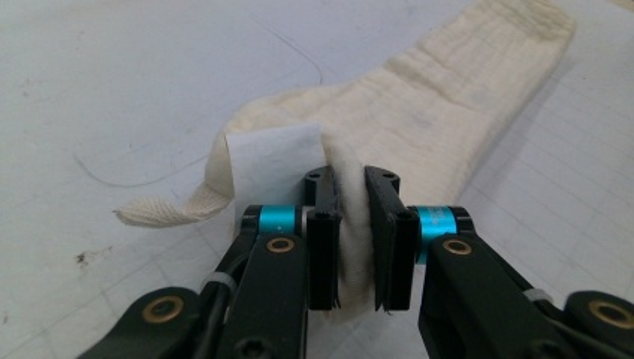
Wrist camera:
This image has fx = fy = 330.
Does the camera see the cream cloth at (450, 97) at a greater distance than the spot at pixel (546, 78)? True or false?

False.

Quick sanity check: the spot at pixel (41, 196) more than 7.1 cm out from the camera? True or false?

True.

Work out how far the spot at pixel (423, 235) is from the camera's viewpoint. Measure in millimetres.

77

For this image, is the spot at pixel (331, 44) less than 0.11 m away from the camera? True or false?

False.

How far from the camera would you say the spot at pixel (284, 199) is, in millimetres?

105

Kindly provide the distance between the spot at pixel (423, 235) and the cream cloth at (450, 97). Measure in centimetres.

13.1

